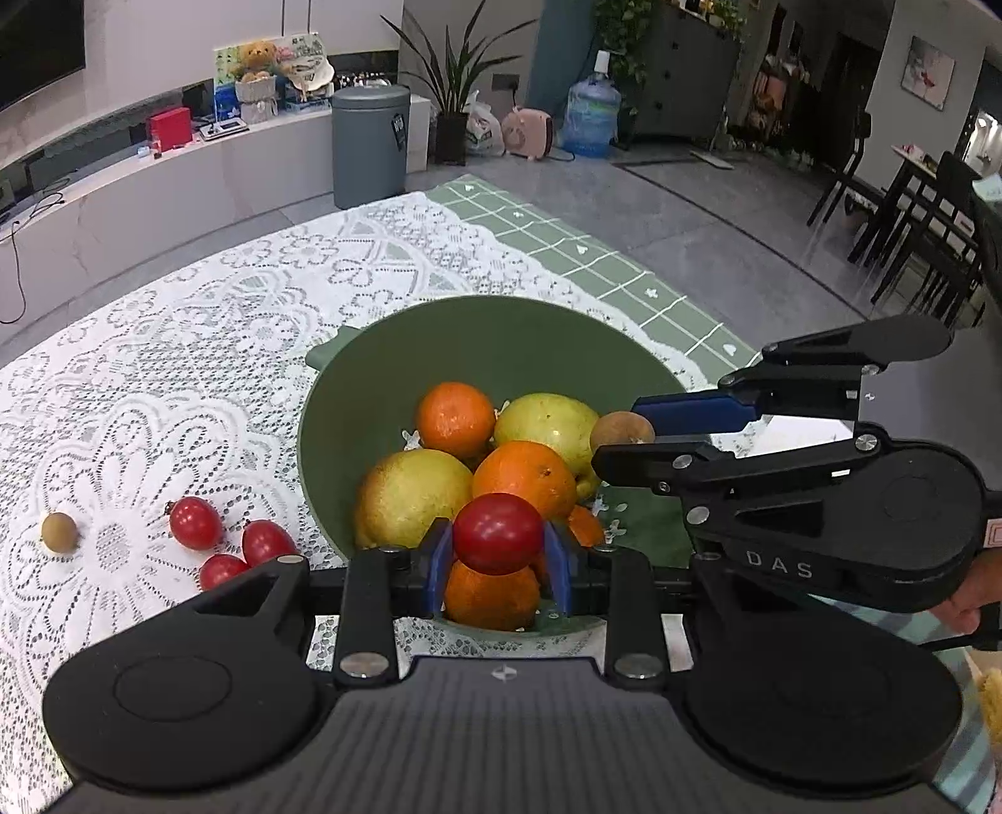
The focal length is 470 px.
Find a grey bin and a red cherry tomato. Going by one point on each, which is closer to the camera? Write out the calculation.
Grey bin: pixel (370, 114), depth ≈ 112.4 cm
Red cherry tomato: pixel (499, 530), depth ≈ 14.4 cm
Compare the depths: 14.4 < 112.4
Closer to the camera: red cherry tomato
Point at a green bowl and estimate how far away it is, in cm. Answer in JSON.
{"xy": [506, 345], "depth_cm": 28.8}
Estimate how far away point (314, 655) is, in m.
0.20
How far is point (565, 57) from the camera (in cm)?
189.5
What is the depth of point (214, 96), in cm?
107.0
